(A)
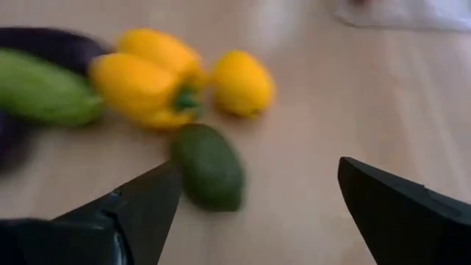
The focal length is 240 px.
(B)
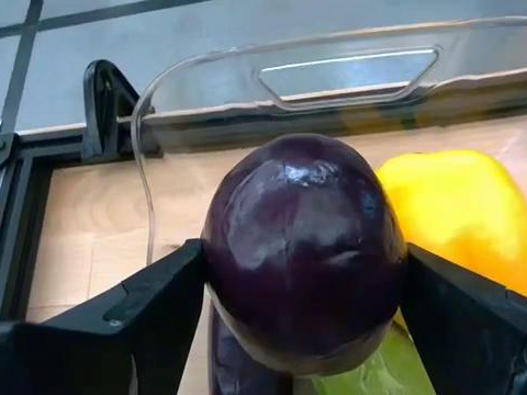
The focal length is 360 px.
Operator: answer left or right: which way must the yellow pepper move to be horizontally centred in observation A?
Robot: right
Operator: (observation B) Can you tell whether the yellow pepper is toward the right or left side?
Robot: right
